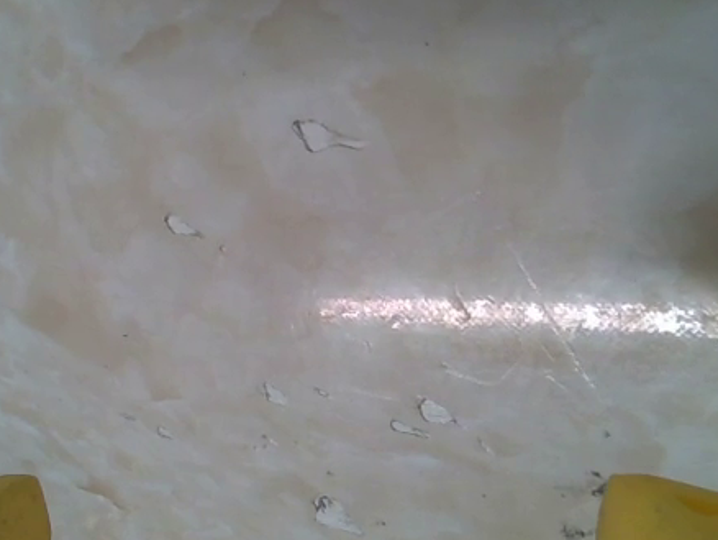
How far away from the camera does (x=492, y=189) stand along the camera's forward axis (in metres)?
0.130

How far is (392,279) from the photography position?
0.490 feet

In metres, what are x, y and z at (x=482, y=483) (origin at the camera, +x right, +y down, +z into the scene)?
(0.031, 0.053, 0.164)

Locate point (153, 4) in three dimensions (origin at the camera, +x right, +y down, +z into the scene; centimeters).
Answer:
(-4.7, -6.1, 14.5)

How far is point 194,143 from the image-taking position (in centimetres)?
15.7

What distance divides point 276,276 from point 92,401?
0.106 metres

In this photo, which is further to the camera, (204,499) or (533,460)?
(204,499)

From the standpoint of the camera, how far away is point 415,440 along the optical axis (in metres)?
0.167

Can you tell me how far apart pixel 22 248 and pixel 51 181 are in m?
0.034

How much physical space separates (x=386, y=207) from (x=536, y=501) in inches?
3.17

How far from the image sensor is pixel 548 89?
118 mm

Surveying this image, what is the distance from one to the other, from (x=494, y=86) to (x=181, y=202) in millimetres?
87

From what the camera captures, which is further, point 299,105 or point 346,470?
point 346,470

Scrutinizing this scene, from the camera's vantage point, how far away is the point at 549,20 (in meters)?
0.113

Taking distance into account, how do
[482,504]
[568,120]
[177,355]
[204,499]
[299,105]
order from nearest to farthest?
[568,120] < [299,105] < [482,504] < [177,355] < [204,499]

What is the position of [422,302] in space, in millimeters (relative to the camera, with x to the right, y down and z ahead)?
(14, 7, 149)

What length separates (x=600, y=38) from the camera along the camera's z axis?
4.37 inches

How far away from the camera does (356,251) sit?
0.493 ft

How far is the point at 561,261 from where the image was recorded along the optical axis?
131 mm

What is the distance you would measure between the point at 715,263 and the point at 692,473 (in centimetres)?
4.8

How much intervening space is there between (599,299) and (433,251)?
0.035 meters

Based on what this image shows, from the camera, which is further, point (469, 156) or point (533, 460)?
point (533, 460)

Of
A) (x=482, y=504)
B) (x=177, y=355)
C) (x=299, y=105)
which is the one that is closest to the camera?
(x=299, y=105)
